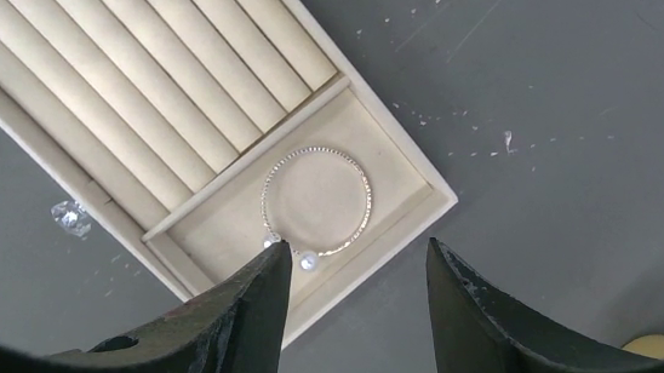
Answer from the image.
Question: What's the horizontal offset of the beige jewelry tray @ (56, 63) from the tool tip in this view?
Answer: Something like 0.138 meters to the left.

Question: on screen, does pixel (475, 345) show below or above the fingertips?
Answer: In the 2D image, pixel (475, 345) is below the fingertips.

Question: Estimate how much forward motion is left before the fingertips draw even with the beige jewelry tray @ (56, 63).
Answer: 0.100 meters along the approach axis.

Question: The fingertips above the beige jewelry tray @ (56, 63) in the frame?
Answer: No.

